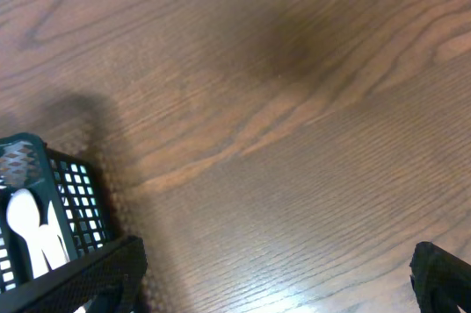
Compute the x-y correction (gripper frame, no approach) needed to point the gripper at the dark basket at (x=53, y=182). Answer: Left 18.9 centimetres, then down 4.8 centimetres
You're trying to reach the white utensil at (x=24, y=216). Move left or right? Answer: Left
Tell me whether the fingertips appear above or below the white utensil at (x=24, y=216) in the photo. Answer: Below
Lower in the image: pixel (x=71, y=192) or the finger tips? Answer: The finger tips
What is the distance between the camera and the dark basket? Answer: ~23.8 centimetres
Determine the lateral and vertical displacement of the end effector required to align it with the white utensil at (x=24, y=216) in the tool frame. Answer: Left 27.6 centimetres, then down 11.6 centimetres
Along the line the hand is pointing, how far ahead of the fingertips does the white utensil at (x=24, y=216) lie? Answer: ~17.9 centimetres
